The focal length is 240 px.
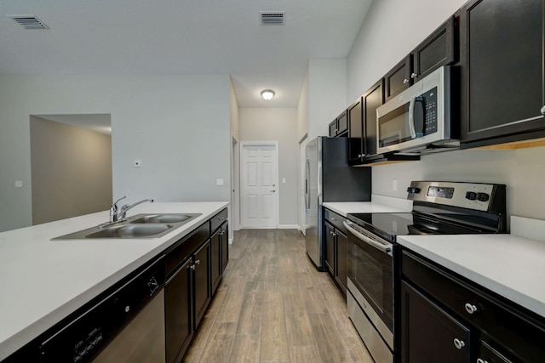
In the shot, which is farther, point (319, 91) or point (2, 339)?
point (319, 91)

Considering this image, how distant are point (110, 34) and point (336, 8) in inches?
113

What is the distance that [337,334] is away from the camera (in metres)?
1.83

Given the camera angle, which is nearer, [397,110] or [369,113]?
[397,110]

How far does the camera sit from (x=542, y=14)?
805 millimetres

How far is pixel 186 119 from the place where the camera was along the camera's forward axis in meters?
4.12

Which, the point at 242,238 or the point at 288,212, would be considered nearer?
the point at 242,238

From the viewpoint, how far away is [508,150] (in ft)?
4.03

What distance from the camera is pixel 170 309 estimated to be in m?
1.25

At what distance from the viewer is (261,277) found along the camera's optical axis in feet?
9.48

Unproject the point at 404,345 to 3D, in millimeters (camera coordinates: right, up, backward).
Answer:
(651, -813, -1185)

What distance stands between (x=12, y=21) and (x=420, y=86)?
14.6ft

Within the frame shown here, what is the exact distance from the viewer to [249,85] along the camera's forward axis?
4.58m

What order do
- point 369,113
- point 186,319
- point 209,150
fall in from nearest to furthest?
point 186,319, point 369,113, point 209,150

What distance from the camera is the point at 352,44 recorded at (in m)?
3.37

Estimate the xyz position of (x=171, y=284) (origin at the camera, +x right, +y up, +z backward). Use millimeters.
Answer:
(-534, -545, -1267)

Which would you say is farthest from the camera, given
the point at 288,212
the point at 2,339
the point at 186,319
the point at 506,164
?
the point at 288,212

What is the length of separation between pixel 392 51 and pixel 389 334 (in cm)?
246

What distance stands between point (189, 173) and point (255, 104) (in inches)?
93.8

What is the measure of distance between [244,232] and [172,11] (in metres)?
4.03

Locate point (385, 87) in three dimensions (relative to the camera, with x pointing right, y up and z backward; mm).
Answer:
(902, 749, -1915)

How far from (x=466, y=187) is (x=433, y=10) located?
136 centimetres

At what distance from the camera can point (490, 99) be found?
101cm
